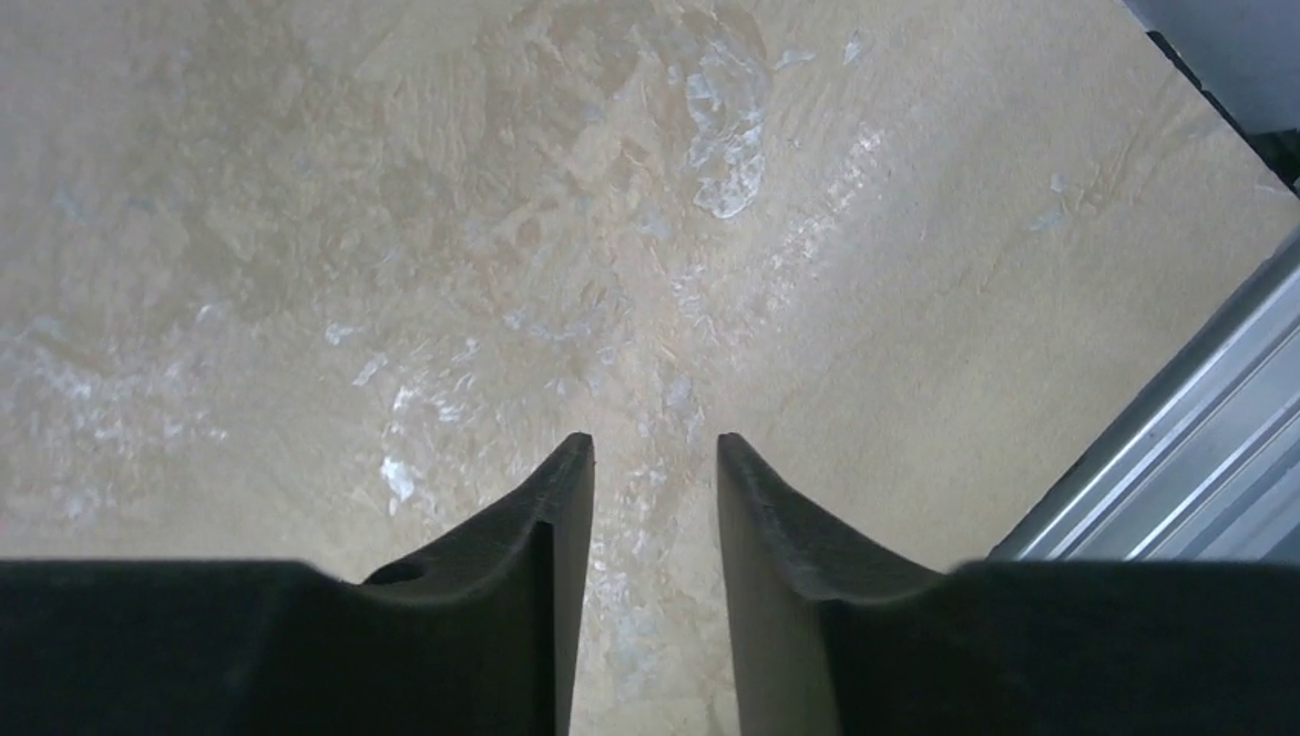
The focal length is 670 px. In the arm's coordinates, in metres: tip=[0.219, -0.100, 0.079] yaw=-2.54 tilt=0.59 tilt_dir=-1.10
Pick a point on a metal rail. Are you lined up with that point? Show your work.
Metal rail: at (1167, 460)
Going straight down, the gripper lands at: (638, 359)
Gap right in the picture ≈ 0.201 m
Gap up in the picture ≈ -0.046 m
Picture right, in the arm's axes = (cos(yaw), sin(yaw)) = (cos(-2.54), sin(-2.54)) = (-0.824, -0.566)
Picture up, in the arm's axes = (-sin(yaw), cos(yaw)) = (0.566, -0.824)
Move = gap right * picture right + gap up * picture up = 0.201 * (-0.824, -0.566) + (-0.046) * (0.566, -0.824) = (-0.192, -0.076) m
Goal = tip + move = (0.219, -0.100) + (-0.192, -0.076) = (0.027, -0.176) m
Distance to move = sqrt((-0.192)^2 + (-0.076)^2) = 0.206 m
Lined up (within 0.02 m)? 0.206 >= 0.02, so no
